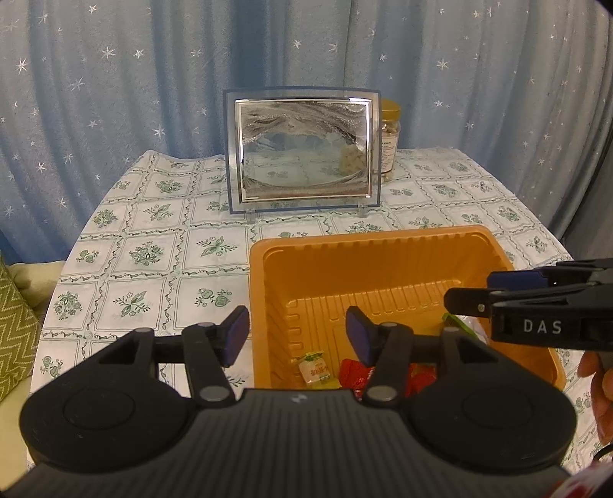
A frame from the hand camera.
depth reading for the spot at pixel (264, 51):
19.3 inches
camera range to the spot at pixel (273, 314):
9.1 inches
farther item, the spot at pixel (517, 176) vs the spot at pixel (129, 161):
the spot at pixel (517, 176)
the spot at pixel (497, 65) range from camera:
21.4 inches
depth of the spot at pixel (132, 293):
11.4 inches
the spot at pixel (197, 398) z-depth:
2.2 inches
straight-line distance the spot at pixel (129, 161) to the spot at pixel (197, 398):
25.2 inches
